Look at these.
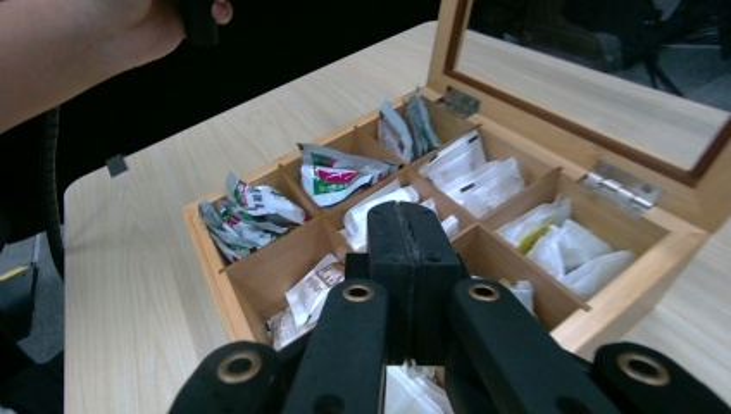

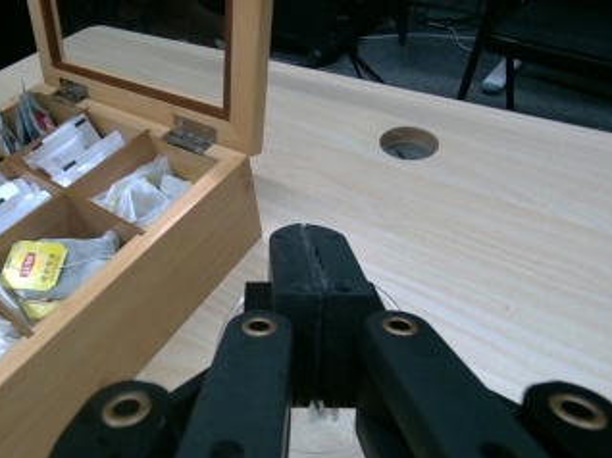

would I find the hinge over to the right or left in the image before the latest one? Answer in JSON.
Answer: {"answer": "right"}
